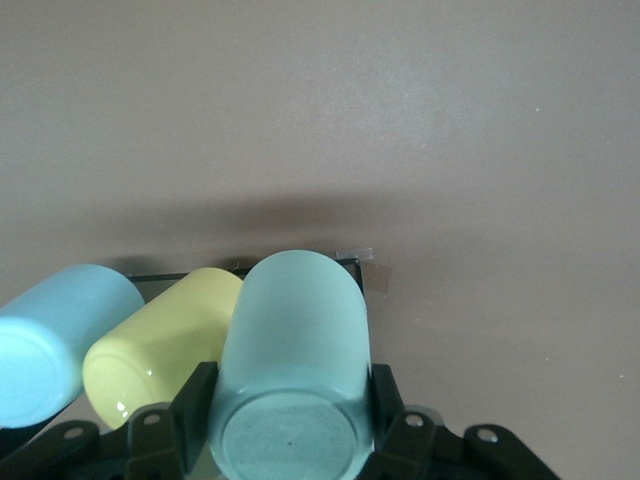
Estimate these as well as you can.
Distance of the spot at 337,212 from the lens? 31.9 cm, roughly.
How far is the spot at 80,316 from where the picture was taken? It's 21.0 cm away.
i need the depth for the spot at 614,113 About 29.3 cm.
